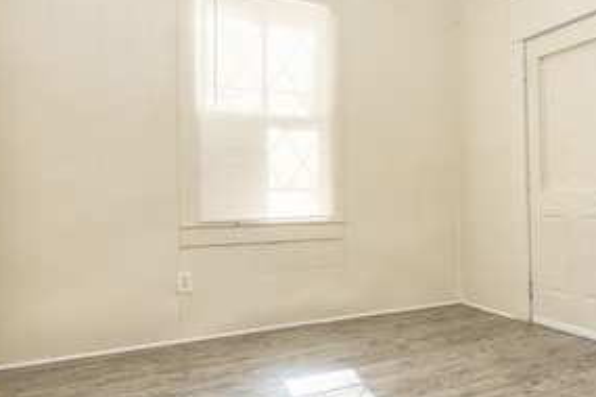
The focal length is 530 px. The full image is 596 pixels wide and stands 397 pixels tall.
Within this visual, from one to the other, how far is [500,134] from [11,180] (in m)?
2.99

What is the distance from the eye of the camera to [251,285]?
371 centimetres

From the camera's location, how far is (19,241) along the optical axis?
3.34 meters

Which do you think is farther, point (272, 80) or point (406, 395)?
point (272, 80)

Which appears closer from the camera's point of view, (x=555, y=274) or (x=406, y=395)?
(x=406, y=395)

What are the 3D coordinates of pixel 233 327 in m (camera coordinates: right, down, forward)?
(-0.36, 0.84, 3.67)

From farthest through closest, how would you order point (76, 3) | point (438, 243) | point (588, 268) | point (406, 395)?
1. point (438, 243)
2. point (76, 3)
3. point (588, 268)
4. point (406, 395)

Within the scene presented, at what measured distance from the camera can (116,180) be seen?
349cm

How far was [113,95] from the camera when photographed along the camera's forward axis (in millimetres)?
3487

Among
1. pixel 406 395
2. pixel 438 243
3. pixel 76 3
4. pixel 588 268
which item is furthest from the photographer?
pixel 438 243

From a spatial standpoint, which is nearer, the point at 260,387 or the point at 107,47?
the point at 260,387

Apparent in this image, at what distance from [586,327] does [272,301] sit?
2077mm

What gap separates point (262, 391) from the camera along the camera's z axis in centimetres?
258

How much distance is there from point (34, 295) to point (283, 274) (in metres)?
1.35

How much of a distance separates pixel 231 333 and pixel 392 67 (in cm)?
224

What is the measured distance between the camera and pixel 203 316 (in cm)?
362

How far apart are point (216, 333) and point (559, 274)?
226 centimetres

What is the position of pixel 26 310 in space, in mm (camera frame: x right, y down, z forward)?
(-1366, 604, 3333)

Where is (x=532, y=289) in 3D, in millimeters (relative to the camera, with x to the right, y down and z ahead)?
(1643, 648, 3410)

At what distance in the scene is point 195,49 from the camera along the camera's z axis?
3.60 m

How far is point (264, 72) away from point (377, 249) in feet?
4.90

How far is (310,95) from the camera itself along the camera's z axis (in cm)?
384

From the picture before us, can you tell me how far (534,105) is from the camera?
337 centimetres
